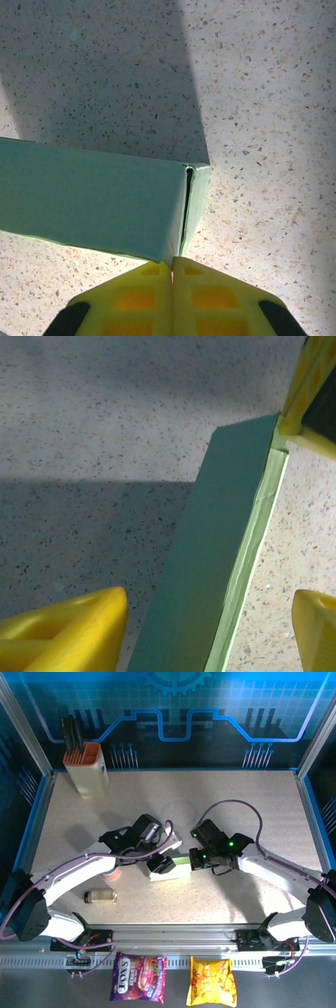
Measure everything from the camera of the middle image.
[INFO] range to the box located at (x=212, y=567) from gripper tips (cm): 2.4
